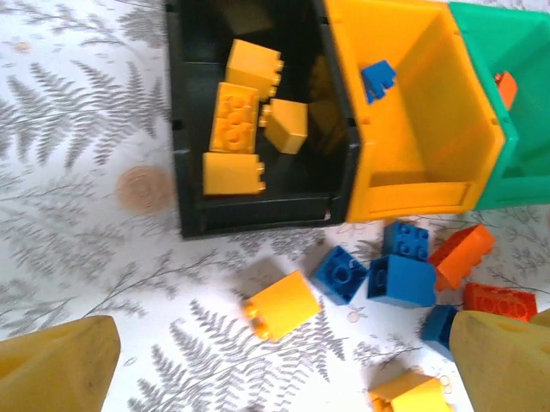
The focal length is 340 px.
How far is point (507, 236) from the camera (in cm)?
32.2
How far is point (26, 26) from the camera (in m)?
0.278
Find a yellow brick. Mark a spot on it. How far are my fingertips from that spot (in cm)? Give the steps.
Where the fingertips would meet: at (284, 328), depth ≈ 9.4 cm
Yellow brick: at (287, 304), depth ≈ 22.1 cm
Forward = object depth − fingertip depth = 22.1 − 9.4 = 12.7 cm
Right of the fingertips ≈ 0.4 cm
Down from the fingertips ≈ 3.0 cm
Straight-line distance = √(forward² + right² + down²) = √(12.7² + 0.4² + 3.0²) = 13.1 cm
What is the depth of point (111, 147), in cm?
26.1
